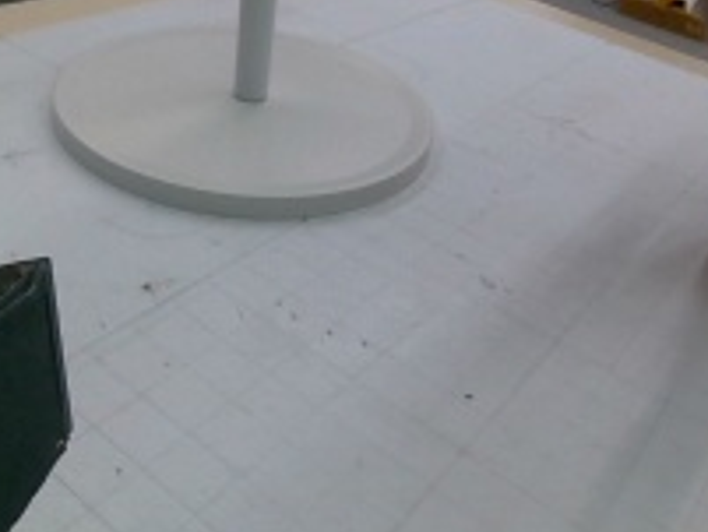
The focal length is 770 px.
- point (530, 29) z distance from camera: 64.3 centimetres
- closest between point (396, 220) and point (649, 350): point (649, 350)
- greater camera distance (point (642, 269), point (121, 283)): point (642, 269)
- farther from viewpoint point (12, 47) vs point (477, 72): point (477, 72)
- point (642, 269) / point (649, 350) distance: 6.1 centimetres
- point-to-point distance point (121, 283)–point (477, 72): 33.4 centimetres
- measured distance point (12, 47) to point (396, 220): 26.8 centimetres
